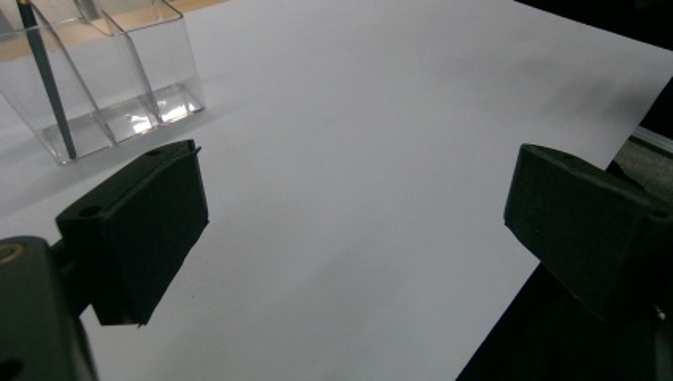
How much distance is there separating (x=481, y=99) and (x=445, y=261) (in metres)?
0.214

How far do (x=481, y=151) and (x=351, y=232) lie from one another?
15.3cm

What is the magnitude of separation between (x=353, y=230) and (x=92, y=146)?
0.221m

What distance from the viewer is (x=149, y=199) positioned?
2.81 inches

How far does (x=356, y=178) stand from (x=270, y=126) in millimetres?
98

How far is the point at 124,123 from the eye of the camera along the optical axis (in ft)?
0.928

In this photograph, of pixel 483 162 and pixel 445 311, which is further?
pixel 483 162

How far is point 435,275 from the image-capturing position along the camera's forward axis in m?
0.228

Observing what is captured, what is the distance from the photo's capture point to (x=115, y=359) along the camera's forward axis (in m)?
0.181

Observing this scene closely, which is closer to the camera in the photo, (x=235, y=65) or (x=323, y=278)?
(x=323, y=278)

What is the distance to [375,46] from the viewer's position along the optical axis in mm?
430

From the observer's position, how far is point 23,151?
275 mm

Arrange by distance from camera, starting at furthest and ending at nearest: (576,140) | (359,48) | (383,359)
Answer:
(359,48)
(576,140)
(383,359)

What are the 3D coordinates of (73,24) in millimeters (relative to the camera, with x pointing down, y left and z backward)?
(-107, 169, -220)

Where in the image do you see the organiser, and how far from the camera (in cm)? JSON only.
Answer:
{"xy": [119, 84], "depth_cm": 26.2}

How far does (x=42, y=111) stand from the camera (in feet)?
0.787

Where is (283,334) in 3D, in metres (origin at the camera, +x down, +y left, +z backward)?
(0.082, 0.030, -0.196)

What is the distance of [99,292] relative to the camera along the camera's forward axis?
6.5cm
